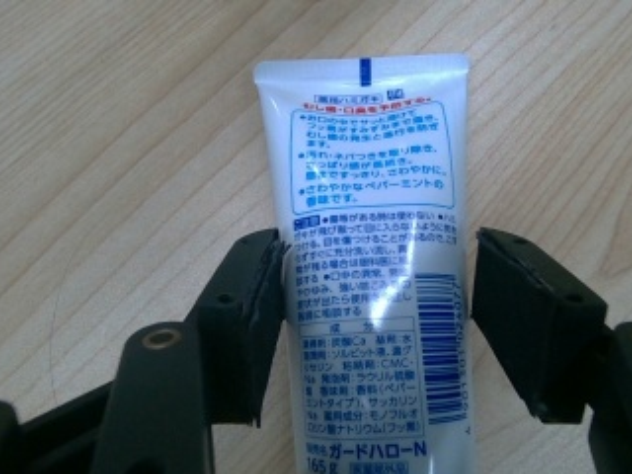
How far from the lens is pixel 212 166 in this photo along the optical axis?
131mm

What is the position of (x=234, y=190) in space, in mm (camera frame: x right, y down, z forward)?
(-24, -14, 130)

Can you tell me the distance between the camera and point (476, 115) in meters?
0.127

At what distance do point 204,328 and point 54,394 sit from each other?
0.085m

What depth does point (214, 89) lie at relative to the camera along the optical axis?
0.134 m

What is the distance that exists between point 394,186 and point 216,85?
68 mm

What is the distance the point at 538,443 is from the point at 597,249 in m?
0.057

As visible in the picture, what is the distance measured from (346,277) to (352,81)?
2.26 inches

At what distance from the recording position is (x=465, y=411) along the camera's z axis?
0.092 metres

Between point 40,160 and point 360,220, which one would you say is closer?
point 360,220

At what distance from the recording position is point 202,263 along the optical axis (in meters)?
0.128

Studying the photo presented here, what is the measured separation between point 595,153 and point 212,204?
0.115 m

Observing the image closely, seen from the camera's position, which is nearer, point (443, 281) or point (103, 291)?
point (443, 281)

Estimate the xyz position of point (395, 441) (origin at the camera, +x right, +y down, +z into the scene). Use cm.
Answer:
(1.7, 4.2, 8.7)

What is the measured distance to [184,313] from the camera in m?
0.126

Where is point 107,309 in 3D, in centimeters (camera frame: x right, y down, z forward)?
(-6.1, 2.1, 12.8)

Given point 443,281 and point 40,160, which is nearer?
point 443,281

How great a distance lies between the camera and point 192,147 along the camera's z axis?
5.21 inches

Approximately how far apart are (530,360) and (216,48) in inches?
4.84

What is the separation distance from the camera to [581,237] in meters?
0.120

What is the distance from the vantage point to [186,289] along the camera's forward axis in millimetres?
127
